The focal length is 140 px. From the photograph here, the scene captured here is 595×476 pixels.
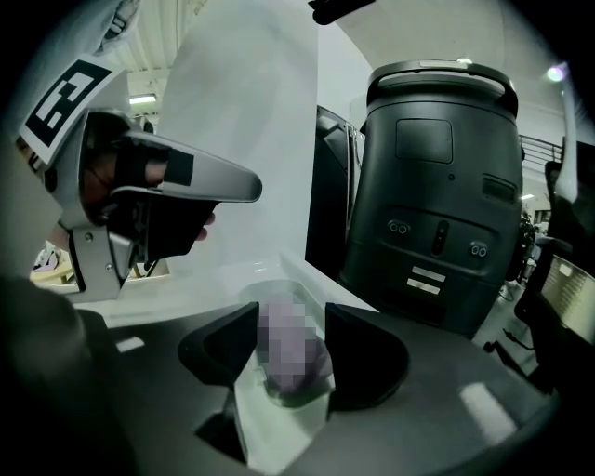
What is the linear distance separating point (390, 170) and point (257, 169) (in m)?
0.36

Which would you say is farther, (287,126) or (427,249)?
(427,249)

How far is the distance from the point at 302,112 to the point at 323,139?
462mm

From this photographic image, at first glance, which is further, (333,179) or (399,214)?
(333,179)

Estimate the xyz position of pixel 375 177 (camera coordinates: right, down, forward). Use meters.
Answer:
(0.238, -0.181, 0.378)

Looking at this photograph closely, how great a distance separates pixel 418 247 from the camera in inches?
11.98

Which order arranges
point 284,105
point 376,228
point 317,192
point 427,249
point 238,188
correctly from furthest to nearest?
point 317,192
point 376,228
point 427,249
point 284,105
point 238,188

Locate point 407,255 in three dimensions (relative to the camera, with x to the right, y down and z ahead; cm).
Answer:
(30.5, 5.2, 32.7)

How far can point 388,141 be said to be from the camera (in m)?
0.32

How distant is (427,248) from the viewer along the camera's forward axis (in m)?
0.29

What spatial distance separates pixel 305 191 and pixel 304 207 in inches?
1.20

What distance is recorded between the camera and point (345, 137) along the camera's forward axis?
2.058ft

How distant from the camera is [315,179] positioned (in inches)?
23.86

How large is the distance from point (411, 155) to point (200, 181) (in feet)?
1.49

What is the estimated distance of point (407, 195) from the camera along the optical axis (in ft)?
1.01

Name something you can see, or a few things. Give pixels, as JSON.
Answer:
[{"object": "clear soap dish", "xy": [303, 398]}]

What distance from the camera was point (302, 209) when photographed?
9.99 inches

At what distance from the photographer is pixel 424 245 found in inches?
11.55
